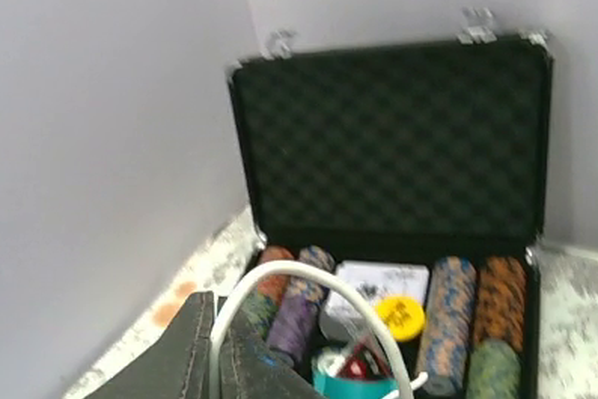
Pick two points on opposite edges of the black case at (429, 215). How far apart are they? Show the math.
True span ~ 29.7 cm
Edge pixels: (252, 207), (542, 221)
Span in the image = sqrt((542 - 252)**2 + (221 - 207)**2) = 290 px
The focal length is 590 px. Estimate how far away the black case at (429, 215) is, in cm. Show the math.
Depth = focal length * true span / span in the image = 590 * 29.7 / 290 = 60.4 cm
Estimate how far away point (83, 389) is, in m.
0.657
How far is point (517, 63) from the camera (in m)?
0.496
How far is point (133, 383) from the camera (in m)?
0.089
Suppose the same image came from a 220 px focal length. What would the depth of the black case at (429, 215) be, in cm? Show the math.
Depth = focal length * true span / span in the image = 220 * 29.7 / 290 = 22.5 cm
